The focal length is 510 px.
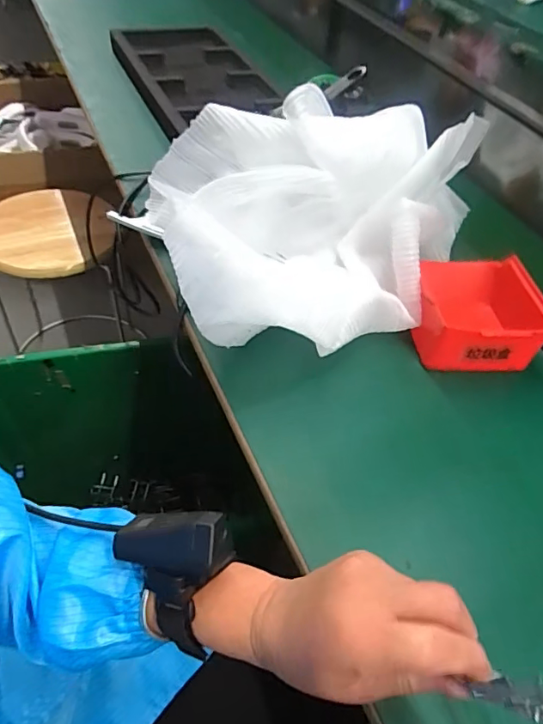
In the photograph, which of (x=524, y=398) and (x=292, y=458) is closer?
(x=292, y=458)

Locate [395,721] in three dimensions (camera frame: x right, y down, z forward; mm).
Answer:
(78, 226, 311)

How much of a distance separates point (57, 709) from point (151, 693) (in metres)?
0.078

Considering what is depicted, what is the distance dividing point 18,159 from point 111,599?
132.6 cm

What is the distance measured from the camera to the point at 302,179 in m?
0.476

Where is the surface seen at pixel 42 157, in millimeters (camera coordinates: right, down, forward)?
(-589, -524, 1338)

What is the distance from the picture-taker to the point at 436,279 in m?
0.582

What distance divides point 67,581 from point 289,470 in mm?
185

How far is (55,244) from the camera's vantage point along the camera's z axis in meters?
1.077

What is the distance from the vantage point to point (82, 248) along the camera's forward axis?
1.083 m

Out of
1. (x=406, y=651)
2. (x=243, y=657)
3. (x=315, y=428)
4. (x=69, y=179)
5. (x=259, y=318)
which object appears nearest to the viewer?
(x=406, y=651)

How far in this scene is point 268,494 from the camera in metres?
0.404

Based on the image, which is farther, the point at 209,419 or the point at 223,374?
the point at 209,419

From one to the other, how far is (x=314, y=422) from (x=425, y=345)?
0.141 meters

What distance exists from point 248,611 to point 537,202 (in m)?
2.624

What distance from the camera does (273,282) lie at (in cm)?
40.9

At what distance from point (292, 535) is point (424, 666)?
169 mm

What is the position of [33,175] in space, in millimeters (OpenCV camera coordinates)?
(-617, -480, 1344)

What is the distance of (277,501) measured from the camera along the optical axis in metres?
0.407

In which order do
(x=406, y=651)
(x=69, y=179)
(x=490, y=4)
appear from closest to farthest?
(x=406, y=651), (x=69, y=179), (x=490, y=4)

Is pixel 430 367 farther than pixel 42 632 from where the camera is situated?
Yes

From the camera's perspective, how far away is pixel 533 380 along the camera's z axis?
53.1cm

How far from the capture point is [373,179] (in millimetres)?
541
